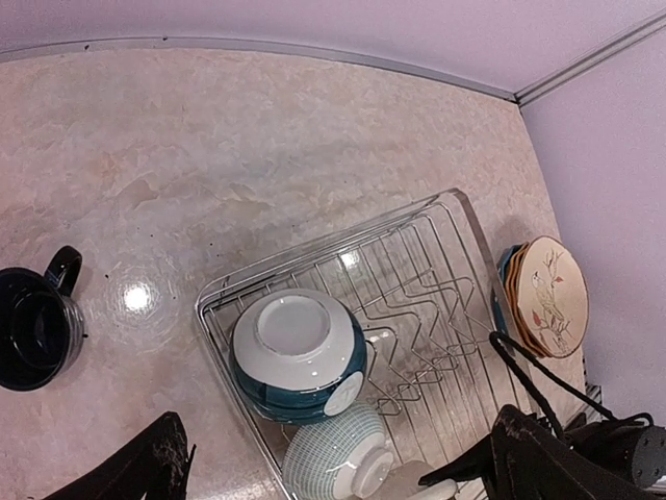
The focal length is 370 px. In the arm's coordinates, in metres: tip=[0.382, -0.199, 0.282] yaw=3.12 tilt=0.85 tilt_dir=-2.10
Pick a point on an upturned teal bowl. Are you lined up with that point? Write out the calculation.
Upturned teal bowl: at (300, 354)
Where the gripper would land if lowered vertically: (202, 371)
Error right in the image ~ 0.049 m
Error up in the image ~ 0.020 m
Image right, in the arm's axes = (cos(yaw), sin(yaw)) = (cos(3.12), sin(3.12)) = (-1.000, 0.022)
Image up, in the arm's axes = (-sin(yaw), cos(yaw)) = (-0.022, -1.000)
Move = error right * image right + error up * image up = 0.049 * (-1.000, 0.022) + 0.020 * (-0.022, -1.000) = (-0.049, -0.019) m
Goal = tip + move = (0.382, -0.199) + (-0.049, -0.019) = (0.333, -0.218) m
Length of the move = sqrt((-0.049)**2 + (-0.019)**2) = 0.053 m
Lined up (within 0.02 m)? 0.053 >= 0.02, so no
